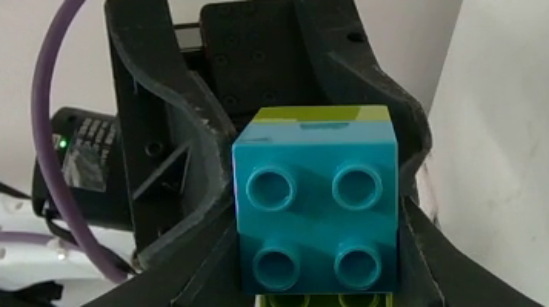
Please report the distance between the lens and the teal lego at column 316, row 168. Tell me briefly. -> Depth: 118 millimeters.
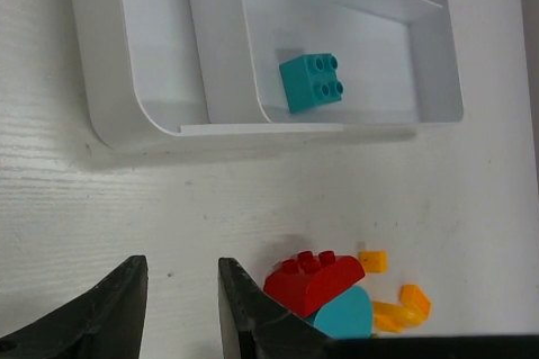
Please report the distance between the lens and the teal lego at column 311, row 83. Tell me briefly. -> Depth: 265 millimeters.
